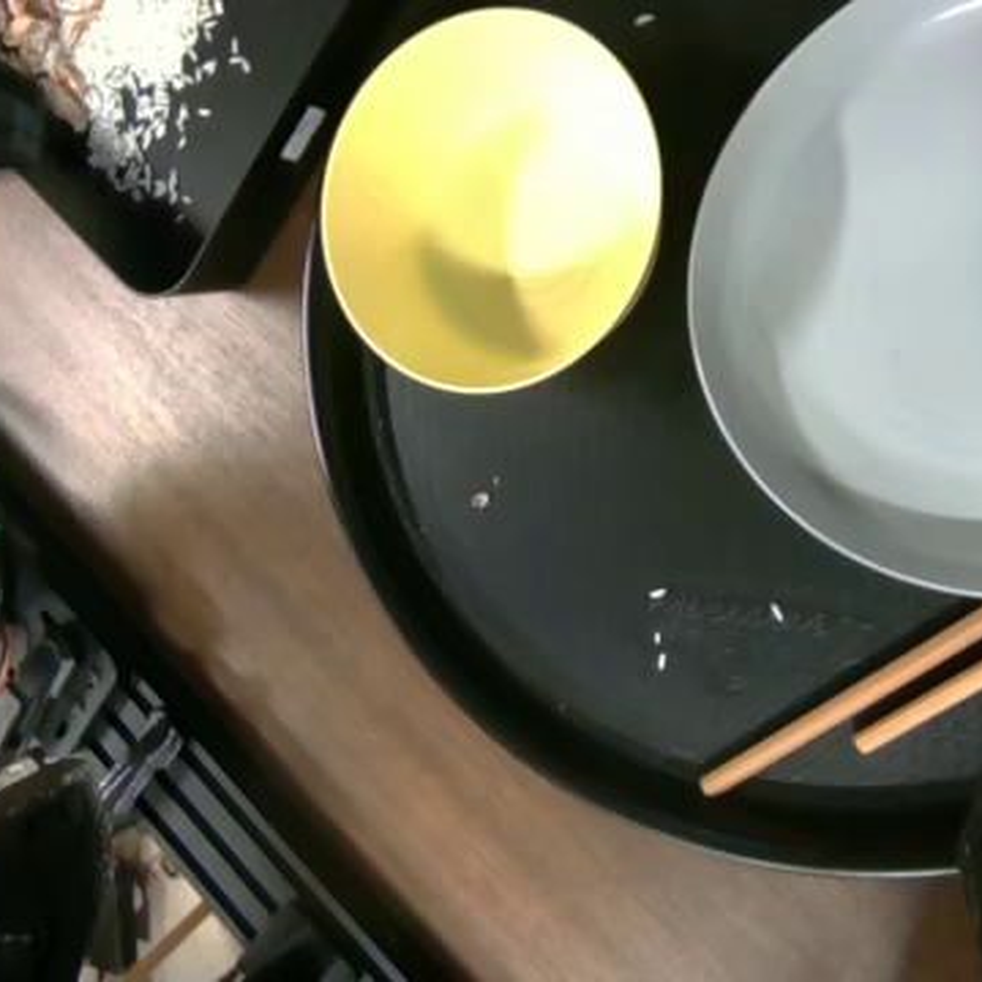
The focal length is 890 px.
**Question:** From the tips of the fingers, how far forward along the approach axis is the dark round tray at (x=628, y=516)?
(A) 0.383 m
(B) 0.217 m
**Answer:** (B)

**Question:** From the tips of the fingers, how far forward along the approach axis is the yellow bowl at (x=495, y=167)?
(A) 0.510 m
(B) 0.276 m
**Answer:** (B)

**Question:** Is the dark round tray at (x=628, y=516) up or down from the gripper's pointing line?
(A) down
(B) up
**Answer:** (A)

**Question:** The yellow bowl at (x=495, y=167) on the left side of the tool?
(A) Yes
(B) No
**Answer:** (A)

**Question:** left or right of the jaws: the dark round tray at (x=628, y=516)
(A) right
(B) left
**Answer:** (A)

